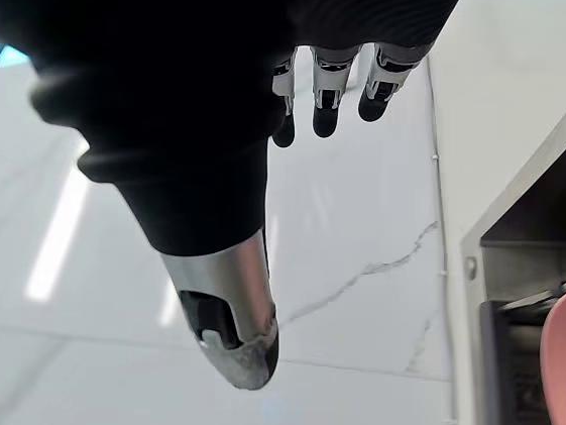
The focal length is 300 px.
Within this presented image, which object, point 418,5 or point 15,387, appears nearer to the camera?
point 418,5

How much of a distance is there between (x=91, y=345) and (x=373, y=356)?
49.9 cm

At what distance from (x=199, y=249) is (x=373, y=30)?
2.87 inches

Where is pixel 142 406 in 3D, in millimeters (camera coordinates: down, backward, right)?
(324, -482, -234)

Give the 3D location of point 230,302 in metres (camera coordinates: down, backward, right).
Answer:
(0.022, -0.073, -0.013)

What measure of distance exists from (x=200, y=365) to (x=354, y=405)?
25.2cm

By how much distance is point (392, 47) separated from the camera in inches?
4.53

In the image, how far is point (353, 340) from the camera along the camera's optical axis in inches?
19.06

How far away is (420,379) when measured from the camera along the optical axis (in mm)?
442

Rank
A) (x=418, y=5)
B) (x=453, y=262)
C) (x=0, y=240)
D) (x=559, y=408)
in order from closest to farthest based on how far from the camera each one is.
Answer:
1. (x=418, y=5)
2. (x=559, y=408)
3. (x=453, y=262)
4. (x=0, y=240)

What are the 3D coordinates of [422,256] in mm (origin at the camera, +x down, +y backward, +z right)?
(77, -527, 238)

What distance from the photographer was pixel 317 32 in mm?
76

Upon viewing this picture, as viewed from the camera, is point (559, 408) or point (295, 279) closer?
point (559, 408)

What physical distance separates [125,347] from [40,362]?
171 millimetres

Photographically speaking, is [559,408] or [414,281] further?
[414,281]

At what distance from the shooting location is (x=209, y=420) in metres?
0.462

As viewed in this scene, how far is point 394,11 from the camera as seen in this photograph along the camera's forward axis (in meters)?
0.083

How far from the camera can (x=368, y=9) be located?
79 millimetres

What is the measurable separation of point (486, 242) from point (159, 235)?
14.34 inches

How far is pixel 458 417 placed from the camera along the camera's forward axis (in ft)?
1.350

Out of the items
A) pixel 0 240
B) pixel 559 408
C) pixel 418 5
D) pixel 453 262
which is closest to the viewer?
pixel 418 5

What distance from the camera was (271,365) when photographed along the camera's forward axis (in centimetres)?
9.1

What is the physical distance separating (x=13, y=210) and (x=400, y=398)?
35.55 inches
